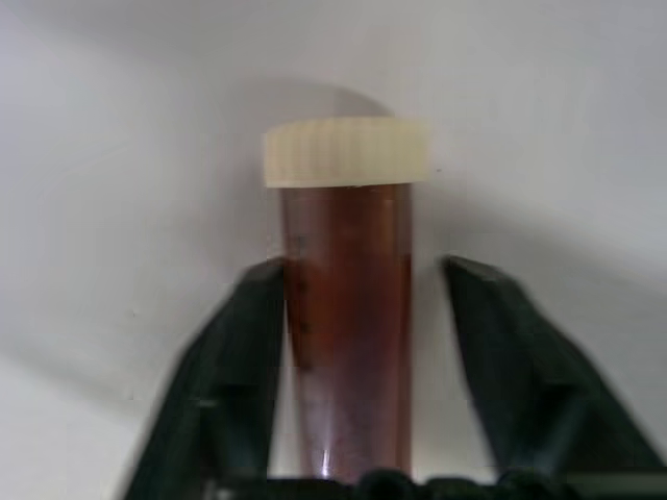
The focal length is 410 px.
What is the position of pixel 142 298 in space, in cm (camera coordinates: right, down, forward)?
(-5.2, 1.3, 11.1)

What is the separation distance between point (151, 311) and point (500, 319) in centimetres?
8.8

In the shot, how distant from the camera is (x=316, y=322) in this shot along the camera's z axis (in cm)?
9.1

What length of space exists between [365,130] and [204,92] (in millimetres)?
46

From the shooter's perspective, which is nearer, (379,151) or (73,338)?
(379,151)

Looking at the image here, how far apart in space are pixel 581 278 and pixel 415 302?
41mm

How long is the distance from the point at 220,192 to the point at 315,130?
3.4 cm

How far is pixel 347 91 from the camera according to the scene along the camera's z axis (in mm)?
96

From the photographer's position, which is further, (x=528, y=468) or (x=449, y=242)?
(x=449, y=242)

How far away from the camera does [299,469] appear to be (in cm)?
12.4

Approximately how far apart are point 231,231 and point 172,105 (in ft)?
0.11

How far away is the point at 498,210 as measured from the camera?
9.8 centimetres

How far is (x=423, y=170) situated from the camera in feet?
0.29

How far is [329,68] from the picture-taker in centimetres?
9.6

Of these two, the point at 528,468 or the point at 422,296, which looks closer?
the point at 528,468

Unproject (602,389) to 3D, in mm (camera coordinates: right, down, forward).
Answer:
(43, 22, 65)

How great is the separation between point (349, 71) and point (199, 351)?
70mm

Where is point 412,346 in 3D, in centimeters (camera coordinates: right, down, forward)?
(2.0, 2.4, 10.3)

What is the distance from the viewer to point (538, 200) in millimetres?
98

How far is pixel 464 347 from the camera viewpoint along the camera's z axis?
0.10 m

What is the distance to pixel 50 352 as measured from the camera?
4.69 inches
